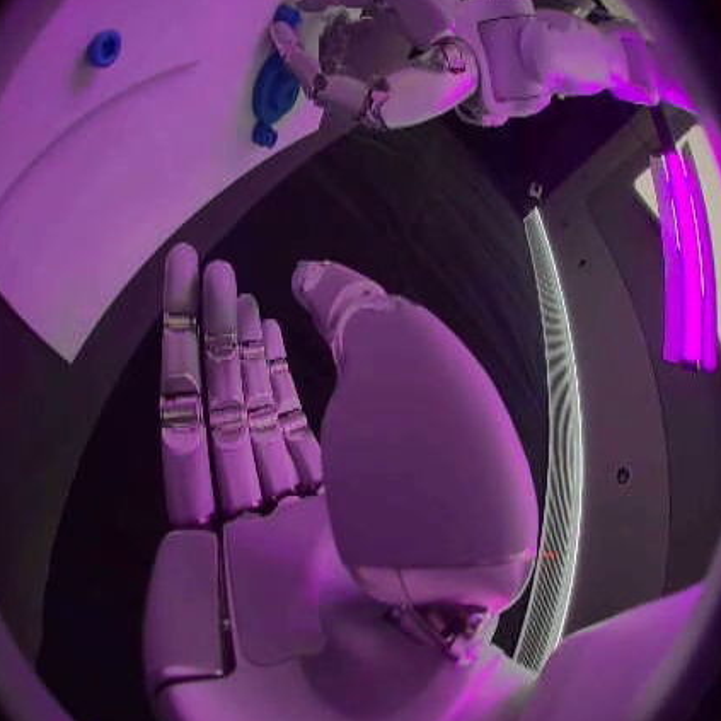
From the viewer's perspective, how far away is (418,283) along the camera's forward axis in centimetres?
104.9

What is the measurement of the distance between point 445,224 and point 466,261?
0.232m

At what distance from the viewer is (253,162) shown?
0.662 feet

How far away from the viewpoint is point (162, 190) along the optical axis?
4.32 inches

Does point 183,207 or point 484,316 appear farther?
point 484,316

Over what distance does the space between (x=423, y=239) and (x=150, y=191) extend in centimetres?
124.9

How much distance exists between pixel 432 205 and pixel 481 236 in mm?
532

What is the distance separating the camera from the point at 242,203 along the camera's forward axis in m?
0.251

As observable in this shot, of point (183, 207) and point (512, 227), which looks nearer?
point (183, 207)

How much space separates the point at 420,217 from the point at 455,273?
12.95 inches

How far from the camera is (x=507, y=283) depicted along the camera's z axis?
1562 mm

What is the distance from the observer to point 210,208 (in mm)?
200

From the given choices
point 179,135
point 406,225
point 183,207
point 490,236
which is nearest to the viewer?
point 179,135

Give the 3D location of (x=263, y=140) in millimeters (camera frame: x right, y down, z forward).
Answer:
(-93, -177, 175)

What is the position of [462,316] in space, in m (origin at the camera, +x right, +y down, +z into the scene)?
(0.546, -0.187, 1.154)

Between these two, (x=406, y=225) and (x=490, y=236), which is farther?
(x=490, y=236)

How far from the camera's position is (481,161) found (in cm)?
220.7

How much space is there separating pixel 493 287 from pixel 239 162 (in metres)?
1.639

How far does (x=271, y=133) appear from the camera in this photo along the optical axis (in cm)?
17.5

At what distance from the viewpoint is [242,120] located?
0.473ft

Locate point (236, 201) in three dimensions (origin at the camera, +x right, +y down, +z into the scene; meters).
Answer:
(-0.154, -0.162, 0.236)

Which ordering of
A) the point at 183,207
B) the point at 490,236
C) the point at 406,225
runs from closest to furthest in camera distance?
the point at 183,207
the point at 406,225
the point at 490,236

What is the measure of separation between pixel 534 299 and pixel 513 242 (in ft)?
1.626
